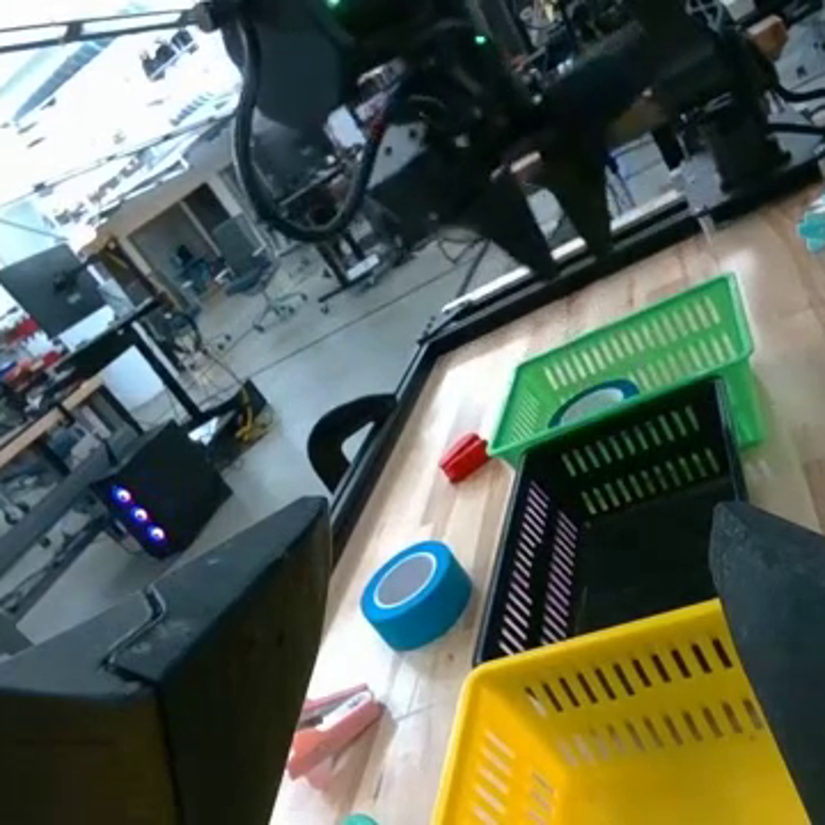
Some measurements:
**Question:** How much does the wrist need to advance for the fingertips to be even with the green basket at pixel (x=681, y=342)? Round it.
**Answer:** 36 centimeters

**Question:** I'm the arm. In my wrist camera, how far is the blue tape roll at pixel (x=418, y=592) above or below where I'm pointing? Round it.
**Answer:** 17 centimeters down

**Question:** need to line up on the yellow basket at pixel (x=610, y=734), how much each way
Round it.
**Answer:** 4 centimeters to the right, then 15 centimeters down

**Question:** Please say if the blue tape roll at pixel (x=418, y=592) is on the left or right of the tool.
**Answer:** left

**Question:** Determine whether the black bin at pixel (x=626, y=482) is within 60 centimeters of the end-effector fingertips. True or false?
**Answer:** true

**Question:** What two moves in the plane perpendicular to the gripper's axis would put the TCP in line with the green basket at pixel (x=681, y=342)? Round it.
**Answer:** 13 centimeters to the right, then 6 centimeters down

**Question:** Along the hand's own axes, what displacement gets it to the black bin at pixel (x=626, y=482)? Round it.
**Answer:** 8 centimeters to the right, then 11 centimeters down, then 27 centimeters forward

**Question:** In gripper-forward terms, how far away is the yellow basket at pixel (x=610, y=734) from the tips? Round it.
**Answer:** 12 centimeters

